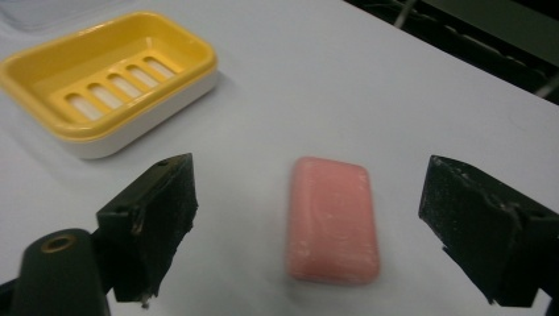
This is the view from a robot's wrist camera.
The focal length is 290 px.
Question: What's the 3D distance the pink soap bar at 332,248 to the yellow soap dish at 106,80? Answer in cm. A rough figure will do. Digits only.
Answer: 21

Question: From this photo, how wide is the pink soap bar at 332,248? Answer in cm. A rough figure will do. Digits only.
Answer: 5

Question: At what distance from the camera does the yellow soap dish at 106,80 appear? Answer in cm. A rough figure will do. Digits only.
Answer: 22

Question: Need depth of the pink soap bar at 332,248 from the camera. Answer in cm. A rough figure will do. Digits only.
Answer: 16

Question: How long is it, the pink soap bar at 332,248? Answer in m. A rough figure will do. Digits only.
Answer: 0.08

